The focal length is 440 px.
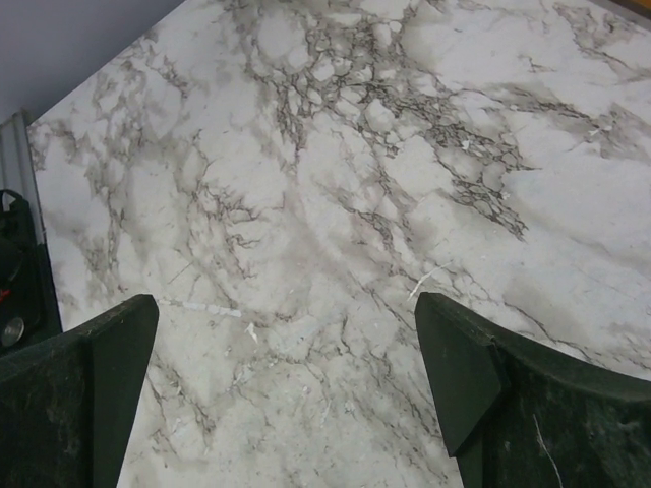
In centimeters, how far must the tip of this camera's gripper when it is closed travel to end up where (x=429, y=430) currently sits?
17.6

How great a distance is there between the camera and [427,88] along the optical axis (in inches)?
15.25

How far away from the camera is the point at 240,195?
1.348 feet

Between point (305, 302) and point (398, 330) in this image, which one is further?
point (305, 302)

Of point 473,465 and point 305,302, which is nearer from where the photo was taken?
point 473,465

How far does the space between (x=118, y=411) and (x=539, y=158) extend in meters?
0.316

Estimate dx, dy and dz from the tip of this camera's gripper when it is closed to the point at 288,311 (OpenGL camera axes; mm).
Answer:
(-16, -33, -194)

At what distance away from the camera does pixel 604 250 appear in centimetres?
28.3

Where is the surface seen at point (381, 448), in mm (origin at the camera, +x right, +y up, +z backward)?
(35, -130, -279)

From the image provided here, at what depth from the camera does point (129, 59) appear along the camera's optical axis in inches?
23.18

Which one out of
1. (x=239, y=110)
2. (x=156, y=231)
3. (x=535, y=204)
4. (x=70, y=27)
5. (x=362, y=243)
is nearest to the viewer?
(x=535, y=204)

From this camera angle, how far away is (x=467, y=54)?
387mm

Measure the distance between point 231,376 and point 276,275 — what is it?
0.087 metres

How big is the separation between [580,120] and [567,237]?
0.095 metres

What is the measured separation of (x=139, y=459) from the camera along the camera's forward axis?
33.3cm

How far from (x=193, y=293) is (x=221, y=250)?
44 millimetres

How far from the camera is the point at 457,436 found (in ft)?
0.371

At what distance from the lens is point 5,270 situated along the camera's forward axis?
45.4 cm

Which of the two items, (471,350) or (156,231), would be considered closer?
(471,350)

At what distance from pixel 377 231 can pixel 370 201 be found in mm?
28

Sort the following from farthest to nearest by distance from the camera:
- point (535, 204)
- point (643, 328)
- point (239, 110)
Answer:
point (239, 110) > point (535, 204) > point (643, 328)

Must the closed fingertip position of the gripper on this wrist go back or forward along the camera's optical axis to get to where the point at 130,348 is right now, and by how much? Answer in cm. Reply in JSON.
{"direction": "back", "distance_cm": 2.7}

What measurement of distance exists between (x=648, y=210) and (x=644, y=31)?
0.501 ft

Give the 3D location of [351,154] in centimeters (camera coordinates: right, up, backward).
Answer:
(2.2, 7.8, -38.6)

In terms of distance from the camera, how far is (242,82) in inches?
18.93

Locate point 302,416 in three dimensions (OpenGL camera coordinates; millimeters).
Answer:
(-16, -120, -304)

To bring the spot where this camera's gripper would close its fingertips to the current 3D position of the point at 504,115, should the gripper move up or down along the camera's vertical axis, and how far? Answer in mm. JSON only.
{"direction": "up", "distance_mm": 120}
